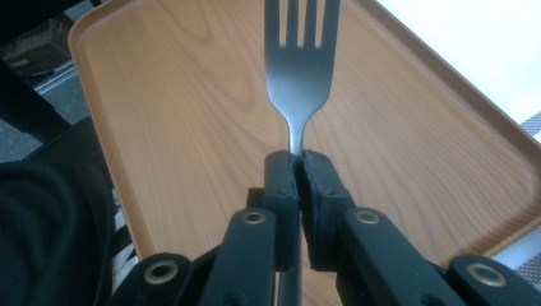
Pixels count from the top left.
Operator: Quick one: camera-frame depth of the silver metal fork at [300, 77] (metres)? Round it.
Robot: Approximately 0.10 metres.
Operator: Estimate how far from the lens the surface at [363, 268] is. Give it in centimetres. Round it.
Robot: Close to 6 centimetres.
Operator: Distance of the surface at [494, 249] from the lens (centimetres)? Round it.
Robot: Estimated at 17 centimetres.
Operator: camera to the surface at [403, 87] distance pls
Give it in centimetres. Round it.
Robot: Roughly 22 centimetres from the viewpoint.
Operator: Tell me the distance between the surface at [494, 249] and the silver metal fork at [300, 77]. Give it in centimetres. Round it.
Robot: About 17 centimetres, straight-line.
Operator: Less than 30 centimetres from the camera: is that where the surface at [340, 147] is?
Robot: yes
